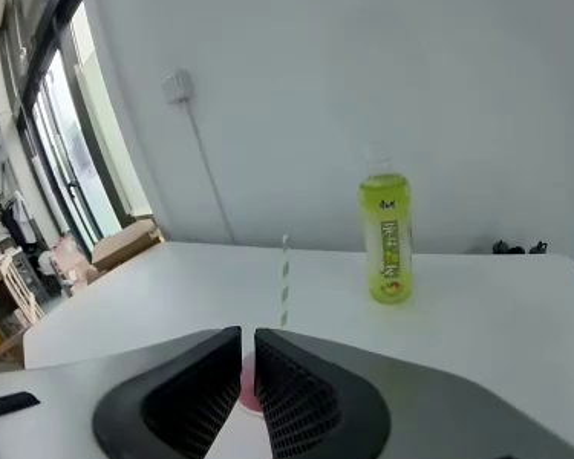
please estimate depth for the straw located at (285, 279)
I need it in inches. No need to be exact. 18 in
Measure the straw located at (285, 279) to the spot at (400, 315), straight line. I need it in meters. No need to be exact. 0.22 m
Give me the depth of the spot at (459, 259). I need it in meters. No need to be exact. 0.37 m
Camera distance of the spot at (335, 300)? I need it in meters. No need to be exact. 0.37 m
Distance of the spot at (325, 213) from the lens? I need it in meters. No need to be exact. 0.61 m
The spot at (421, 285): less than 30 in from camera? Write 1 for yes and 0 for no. 1
